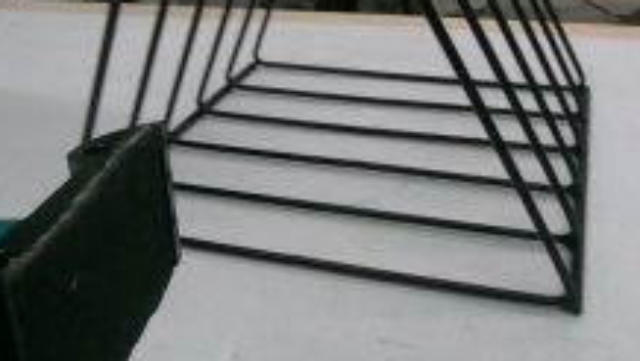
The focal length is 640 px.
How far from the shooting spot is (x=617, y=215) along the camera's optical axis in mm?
231

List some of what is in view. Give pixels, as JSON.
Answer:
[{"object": "black wire triangular rack", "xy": [368, 71]}]

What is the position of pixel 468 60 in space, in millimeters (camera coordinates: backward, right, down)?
(-366, 87, -71)

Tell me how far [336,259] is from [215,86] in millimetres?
170

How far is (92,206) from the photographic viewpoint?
0.252ft

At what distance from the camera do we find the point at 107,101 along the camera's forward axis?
35.8 cm

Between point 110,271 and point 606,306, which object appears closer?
point 110,271

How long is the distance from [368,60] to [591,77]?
0.128m

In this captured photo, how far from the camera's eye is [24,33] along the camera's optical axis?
1.557ft

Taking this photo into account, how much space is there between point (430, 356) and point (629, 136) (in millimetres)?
157

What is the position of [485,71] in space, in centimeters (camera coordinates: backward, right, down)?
(-34.8, 9.3, -6.1)

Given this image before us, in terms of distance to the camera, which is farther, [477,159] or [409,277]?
[477,159]

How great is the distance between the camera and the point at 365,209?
247 mm

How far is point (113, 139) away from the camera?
90mm

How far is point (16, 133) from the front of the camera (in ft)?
1.103

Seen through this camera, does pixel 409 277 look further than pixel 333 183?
No

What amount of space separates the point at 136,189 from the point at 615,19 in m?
2.340

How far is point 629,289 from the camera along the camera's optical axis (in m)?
0.200
